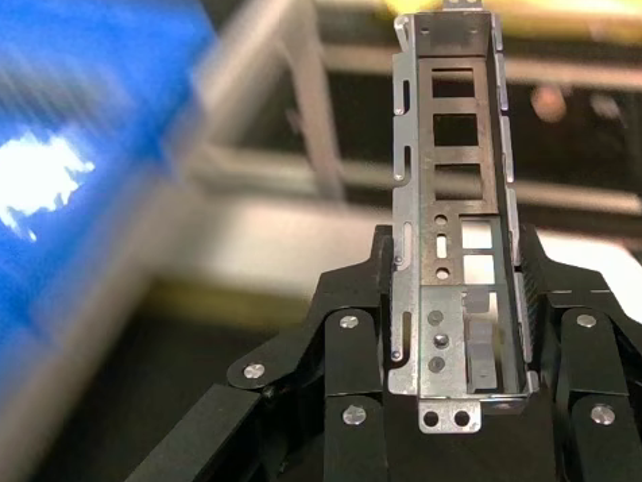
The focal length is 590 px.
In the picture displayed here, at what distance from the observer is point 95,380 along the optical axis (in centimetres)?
49.6

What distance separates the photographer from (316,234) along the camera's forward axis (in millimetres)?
599

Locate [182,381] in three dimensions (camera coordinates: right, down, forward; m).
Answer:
(-0.107, 0.111, 0.488)

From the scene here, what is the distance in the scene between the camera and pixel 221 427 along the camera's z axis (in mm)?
100

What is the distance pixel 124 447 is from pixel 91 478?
28 millimetres

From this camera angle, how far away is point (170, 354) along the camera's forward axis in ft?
1.656

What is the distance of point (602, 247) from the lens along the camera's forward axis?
22.14 inches

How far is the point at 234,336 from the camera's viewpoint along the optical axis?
51.1 cm

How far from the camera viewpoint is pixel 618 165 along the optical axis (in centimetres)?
122.8

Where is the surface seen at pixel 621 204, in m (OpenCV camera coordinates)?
(0.644, -0.079, 1.178)

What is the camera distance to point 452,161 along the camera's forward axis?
16.9 cm

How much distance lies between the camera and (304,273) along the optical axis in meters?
0.552

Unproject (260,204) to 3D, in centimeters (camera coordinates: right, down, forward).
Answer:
(-6.0, -3.8, 63.6)

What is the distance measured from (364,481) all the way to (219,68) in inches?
16.83

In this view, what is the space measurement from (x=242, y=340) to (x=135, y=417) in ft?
0.316
